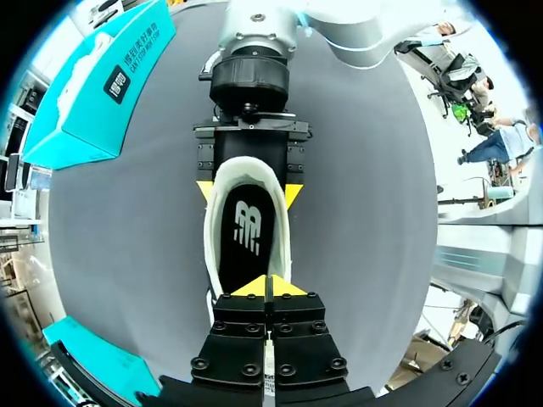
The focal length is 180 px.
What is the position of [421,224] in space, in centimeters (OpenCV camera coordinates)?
(31.6, 3.4, 27.5)

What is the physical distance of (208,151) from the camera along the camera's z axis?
0.624 feet

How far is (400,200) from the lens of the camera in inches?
10.59

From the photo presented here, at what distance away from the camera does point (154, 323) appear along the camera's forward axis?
0.209 metres

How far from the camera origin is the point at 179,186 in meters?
0.227

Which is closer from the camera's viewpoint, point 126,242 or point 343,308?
point 126,242

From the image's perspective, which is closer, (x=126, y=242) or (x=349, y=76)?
(x=126, y=242)

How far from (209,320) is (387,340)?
1.266 ft

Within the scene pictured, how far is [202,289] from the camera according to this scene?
22.4 centimetres

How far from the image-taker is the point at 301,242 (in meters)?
0.243

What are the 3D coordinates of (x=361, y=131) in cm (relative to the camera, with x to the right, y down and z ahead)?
(16.0, -13.5, 26.5)

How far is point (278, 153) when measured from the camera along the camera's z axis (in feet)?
0.643

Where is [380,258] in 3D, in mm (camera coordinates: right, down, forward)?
(190, 87, 259)

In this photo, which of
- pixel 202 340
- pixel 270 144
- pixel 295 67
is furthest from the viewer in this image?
pixel 295 67

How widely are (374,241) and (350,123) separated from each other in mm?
205

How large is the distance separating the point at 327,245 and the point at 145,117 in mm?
364

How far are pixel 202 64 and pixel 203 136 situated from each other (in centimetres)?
20.0

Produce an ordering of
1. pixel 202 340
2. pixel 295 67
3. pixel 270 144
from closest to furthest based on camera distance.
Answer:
pixel 270 144 < pixel 202 340 < pixel 295 67

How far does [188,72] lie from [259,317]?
0.371 meters

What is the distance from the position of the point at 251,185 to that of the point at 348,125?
0.203 meters

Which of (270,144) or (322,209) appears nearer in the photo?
(270,144)

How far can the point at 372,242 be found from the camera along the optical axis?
10.13 inches

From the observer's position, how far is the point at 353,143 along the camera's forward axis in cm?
26.2
